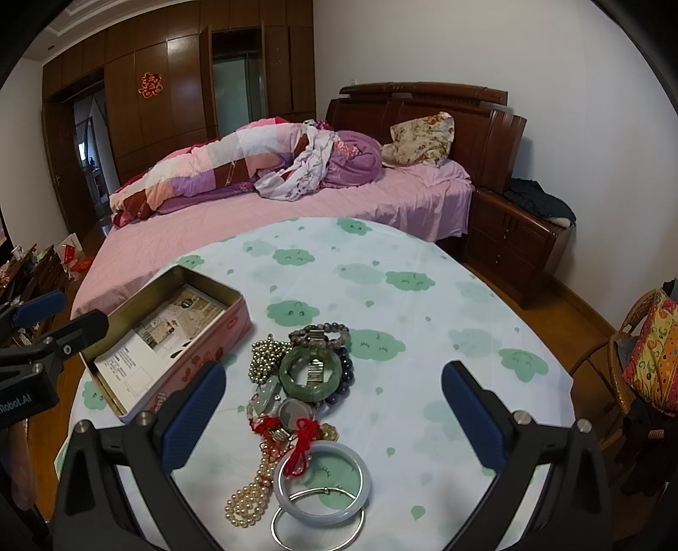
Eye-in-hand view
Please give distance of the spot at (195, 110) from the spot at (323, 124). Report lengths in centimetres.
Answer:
194.5
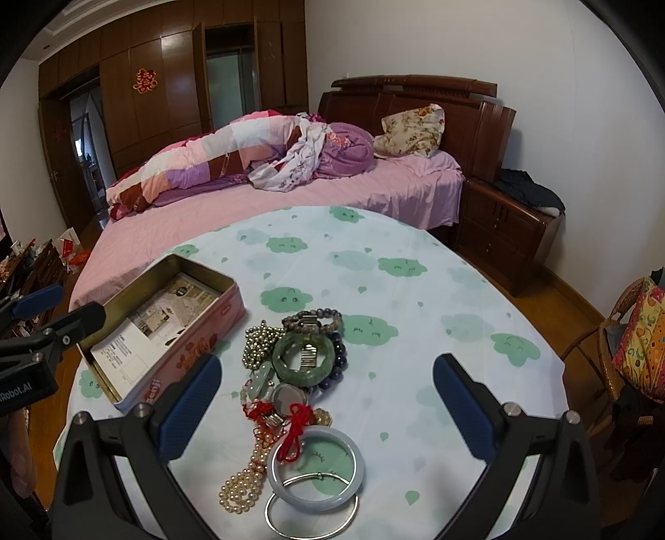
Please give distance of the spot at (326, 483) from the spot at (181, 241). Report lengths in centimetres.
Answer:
82.5
